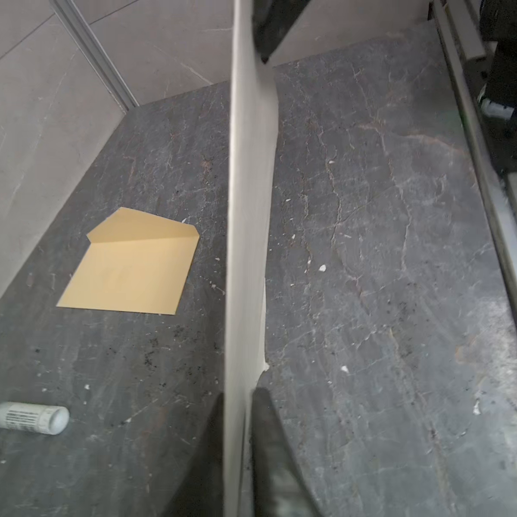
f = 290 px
If a sideways scanning beam hits the white glue stick @ <13, 415> after the envelope @ <131, 273>, is it travelling toward the right or left? Left.
Once the photo is flipped left to right, which side of the frame holds the envelope @ <131, 273>, left or right? Right.
